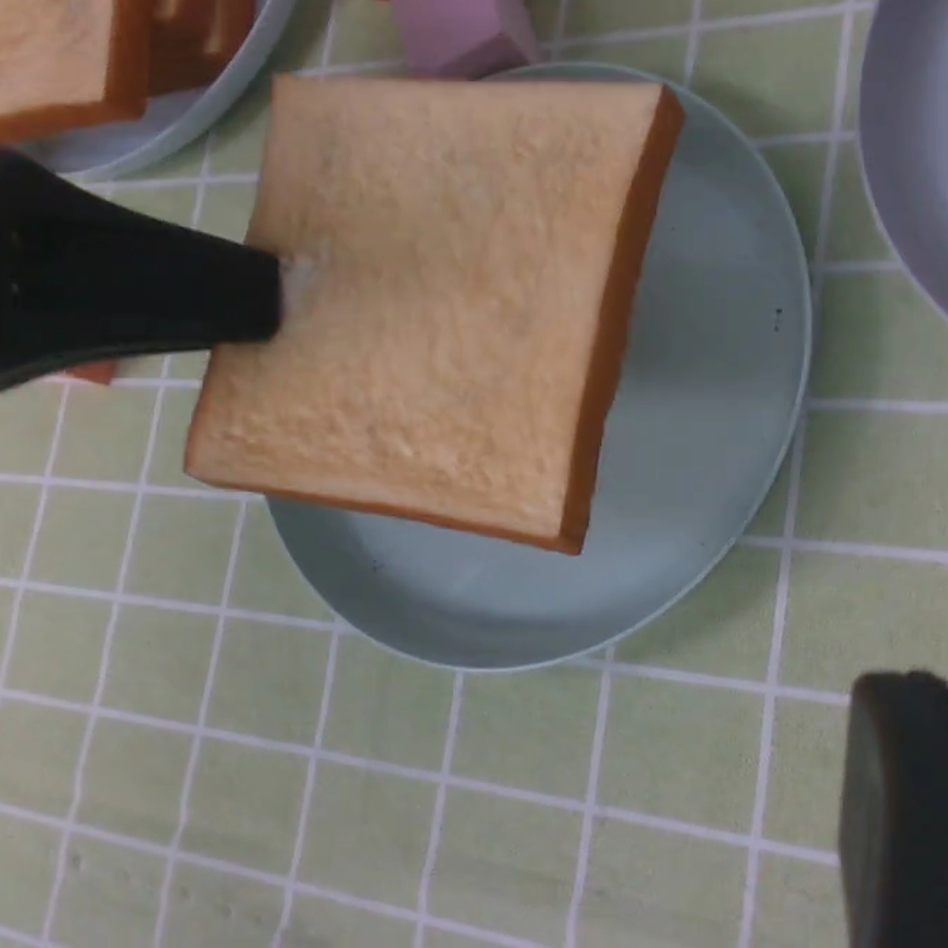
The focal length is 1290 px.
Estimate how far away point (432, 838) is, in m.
0.38
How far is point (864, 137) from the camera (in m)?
0.35
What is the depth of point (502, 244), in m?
0.34
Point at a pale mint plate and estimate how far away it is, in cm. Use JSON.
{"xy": [482, 603], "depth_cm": 38.9}
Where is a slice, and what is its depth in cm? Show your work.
Pixel: (458, 194)
Opposite edges: (380, 512), (481, 83)
Apparent size = √((481 - 380)² + (512 - 83)²) = 441 px
Physical size ≈ 11.8 cm
Distance from the camera = focal length · physical size / apparent size = 1290 · 11.8 / 441 = 34.5 cm
